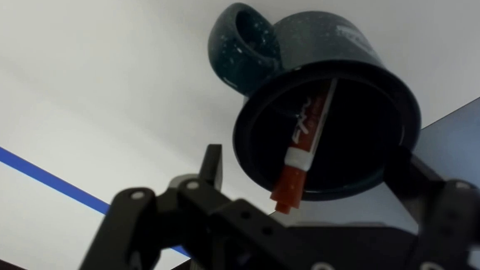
Looking at the red marker, how wide is it? Tell me briefly.
Answer:
Around 1.6 cm, I'd say.
What is the true length of the red marker, not its size in pixels? Tell me briefly.
Answer:
Approximately 8.0 cm.
i need the depth for the red marker
Tell me briefly.
Answer:
Approximately 19.6 cm.
Tell me the distance between the camera and the dark teal speckled mug. Tell me briefly.
Answer:
Looks like 17.4 cm.
Straight-line distance, the dark teal speckled mug at [322, 41] to the red marker at [305, 141]? Tell me briefly.
Answer:
Looks like 6.2 cm.
